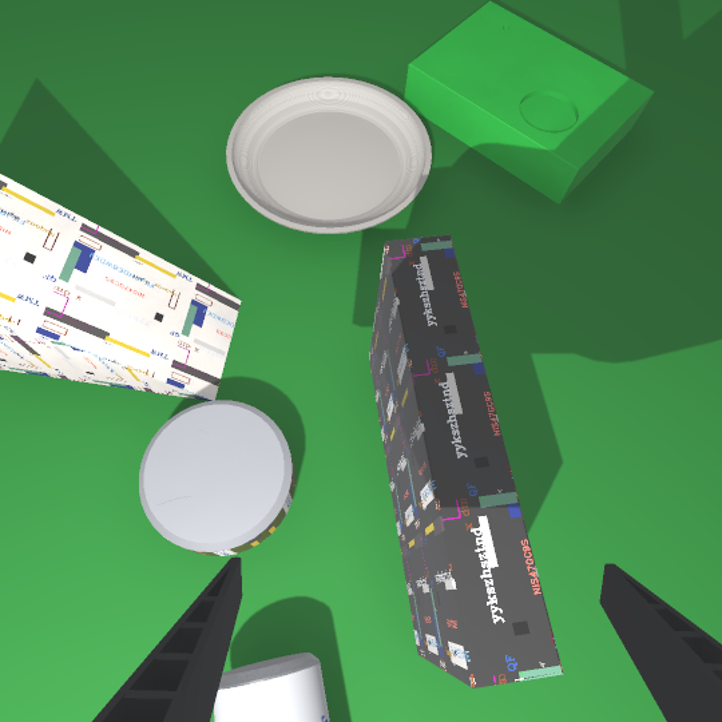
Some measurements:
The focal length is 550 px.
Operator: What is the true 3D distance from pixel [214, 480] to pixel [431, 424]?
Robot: Roughly 142 millimetres
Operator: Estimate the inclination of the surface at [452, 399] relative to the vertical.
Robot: Roughly 90 deg
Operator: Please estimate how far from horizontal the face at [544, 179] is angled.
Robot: Roughly 90 deg
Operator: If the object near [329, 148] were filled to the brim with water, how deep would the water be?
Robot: Roughly 14 millimetres
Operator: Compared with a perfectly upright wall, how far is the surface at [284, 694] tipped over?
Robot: Roughly 69 deg
